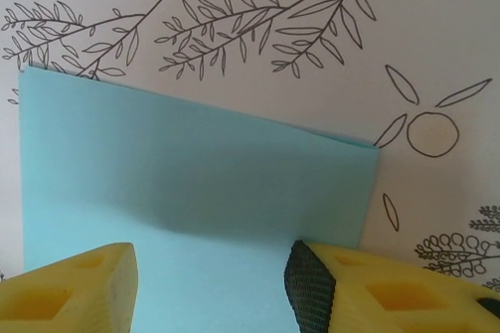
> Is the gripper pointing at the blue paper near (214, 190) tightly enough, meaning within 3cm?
Yes.
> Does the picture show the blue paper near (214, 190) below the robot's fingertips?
No.
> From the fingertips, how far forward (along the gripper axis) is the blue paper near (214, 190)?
Approximately 0.9cm.
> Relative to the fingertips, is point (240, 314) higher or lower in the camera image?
Lower.
